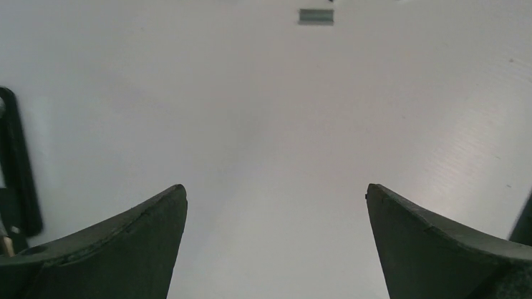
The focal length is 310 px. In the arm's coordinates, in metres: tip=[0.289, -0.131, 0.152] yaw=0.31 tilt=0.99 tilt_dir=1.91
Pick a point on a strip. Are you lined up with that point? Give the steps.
Strip: at (313, 17)
Going straight down, the gripper lands at: (285, 190)
Error right in the picture ≈ 0.030 m
Error up in the picture ≈ 0.172 m
Picture right, in the arm's axes = (cos(yaw), sin(yaw)) = (cos(0.31), sin(0.31)) = (0.952, 0.305)
Picture up, in the arm's axes = (-sin(yaw), cos(yaw)) = (-0.305, 0.952)
Move = error right × picture right + error up × picture up = 0.030 × (0.952, 0.305) + 0.172 × (-0.305, 0.952) = (-0.024, 0.173) m
New position = tip + move = (0.289, -0.131) + (-0.024, 0.173) = (0.265, 0.042) m
Length of the move = √((-0.024)² + 0.173²) = 0.175 m
Lined up (within 0.02 m)? 0.175 ≥ 0.02, so no
